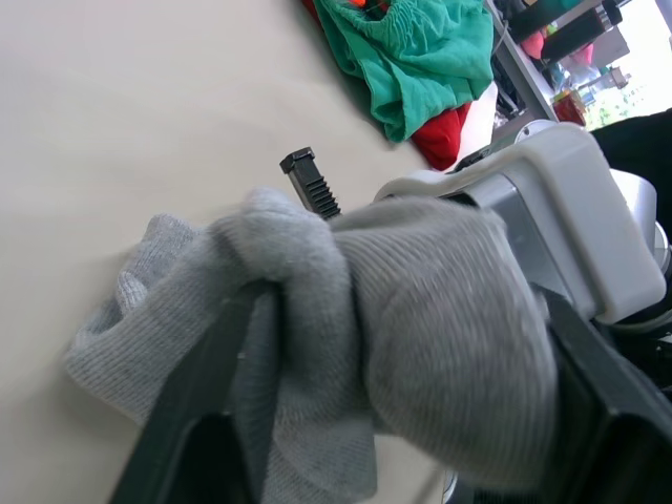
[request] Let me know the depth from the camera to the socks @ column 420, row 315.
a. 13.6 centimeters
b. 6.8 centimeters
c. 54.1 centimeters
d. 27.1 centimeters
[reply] b
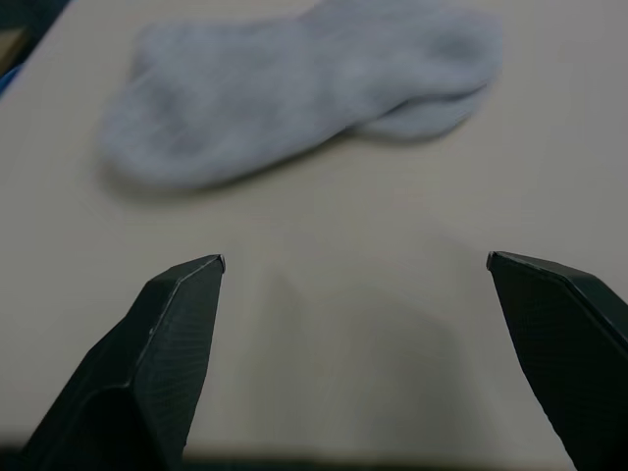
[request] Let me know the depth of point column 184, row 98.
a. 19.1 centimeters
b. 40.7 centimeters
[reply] a
